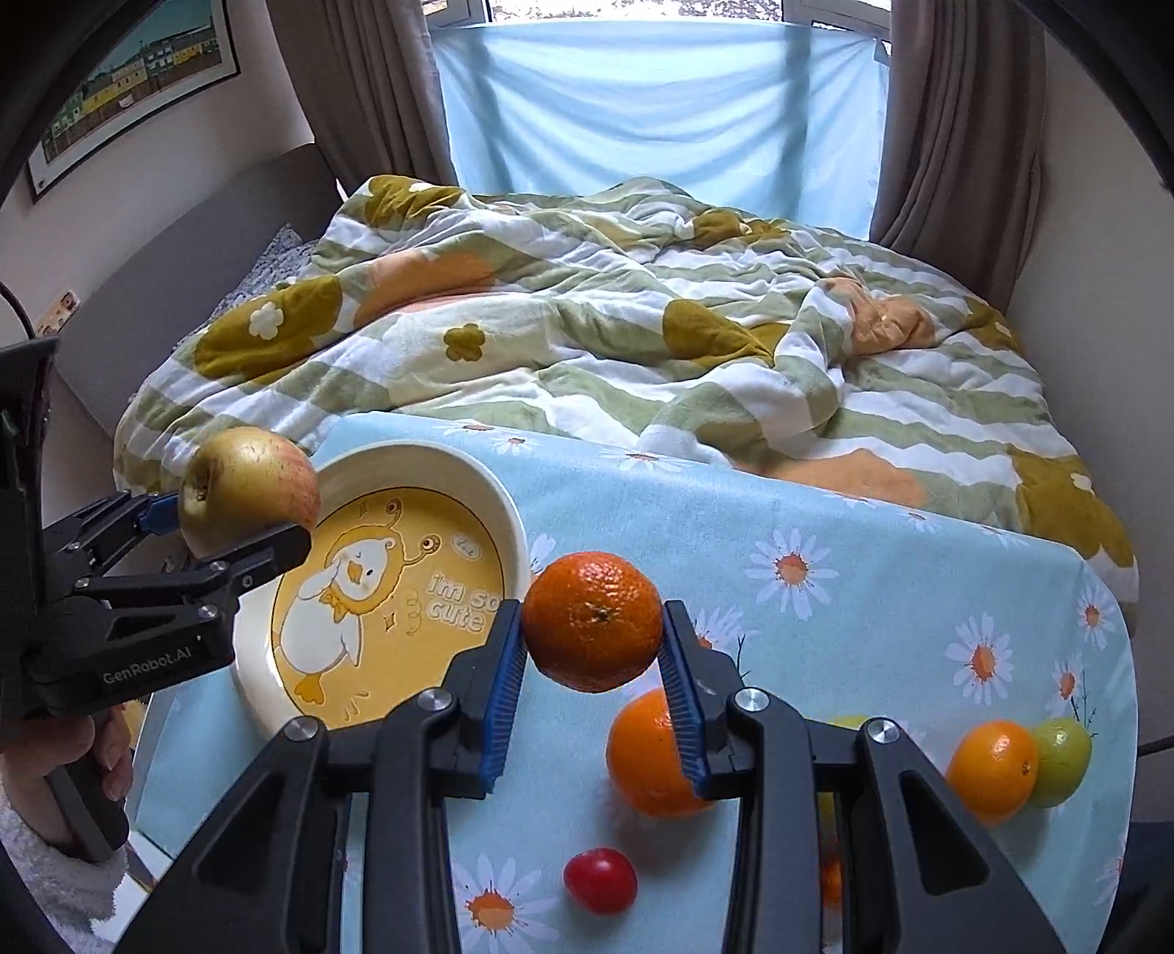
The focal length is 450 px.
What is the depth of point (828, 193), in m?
0.952
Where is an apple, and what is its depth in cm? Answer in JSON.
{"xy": [250, 481], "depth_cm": 14.2}
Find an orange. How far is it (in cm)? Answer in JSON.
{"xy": [588, 610], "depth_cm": 9.9}
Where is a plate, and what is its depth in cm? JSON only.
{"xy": [417, 551], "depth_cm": 25.4}
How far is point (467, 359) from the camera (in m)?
0.632
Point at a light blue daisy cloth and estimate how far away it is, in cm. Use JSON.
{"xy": [841, 604], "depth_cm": 21.7}
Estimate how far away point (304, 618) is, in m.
0.234
